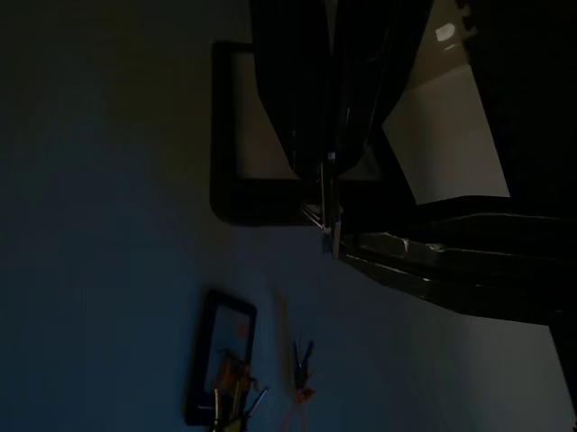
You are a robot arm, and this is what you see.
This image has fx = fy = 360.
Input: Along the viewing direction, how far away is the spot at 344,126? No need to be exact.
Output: 3 inches
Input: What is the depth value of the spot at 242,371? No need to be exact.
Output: 12 inches
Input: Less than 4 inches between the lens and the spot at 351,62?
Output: yep
